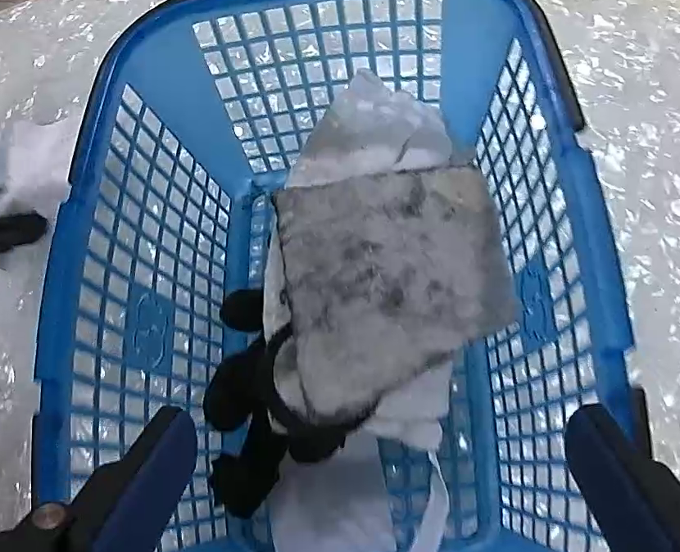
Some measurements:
Calculate the distance from the grey cloth at (388, 272) to the blue basket at (552, 280).
Answer: The distance is about 64 mm.
Give me the range from the camera to point (149, 520).
Answer: Roughly 85 mm from the viewpoint.
If I'm looking through this camera, how far away is the grey cloth at (388, 272)?
Answer: Roughly 198 mm from the viewpoint.
